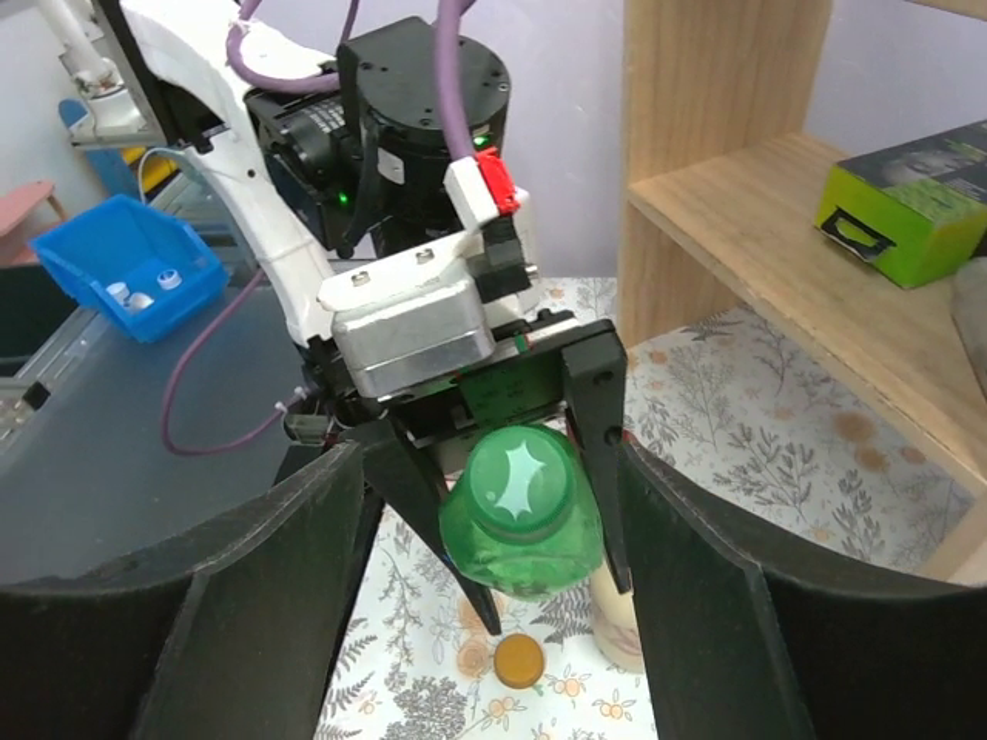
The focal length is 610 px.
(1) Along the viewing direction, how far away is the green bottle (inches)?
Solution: 6.1 in.
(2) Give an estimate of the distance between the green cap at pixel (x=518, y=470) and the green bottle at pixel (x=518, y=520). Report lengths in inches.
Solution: 0.5 in.
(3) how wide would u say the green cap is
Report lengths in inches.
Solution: 1.2 in.
